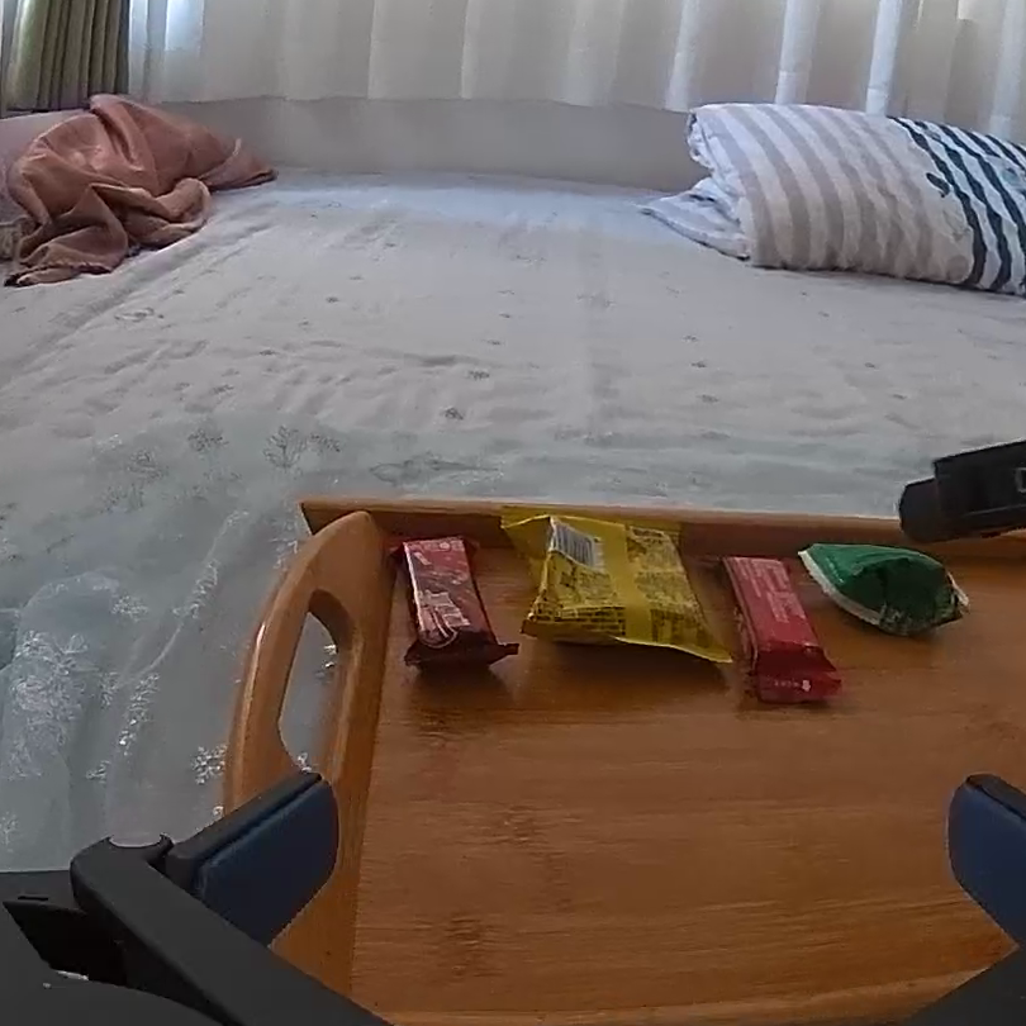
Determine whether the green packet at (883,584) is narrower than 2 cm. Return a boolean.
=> false
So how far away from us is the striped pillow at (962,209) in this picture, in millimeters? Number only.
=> 1162
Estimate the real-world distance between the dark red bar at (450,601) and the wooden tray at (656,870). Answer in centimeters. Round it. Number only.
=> 13
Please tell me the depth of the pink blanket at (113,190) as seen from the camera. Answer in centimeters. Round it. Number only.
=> 85
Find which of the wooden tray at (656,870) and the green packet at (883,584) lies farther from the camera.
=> green packet
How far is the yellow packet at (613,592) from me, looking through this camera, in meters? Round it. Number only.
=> 0.34
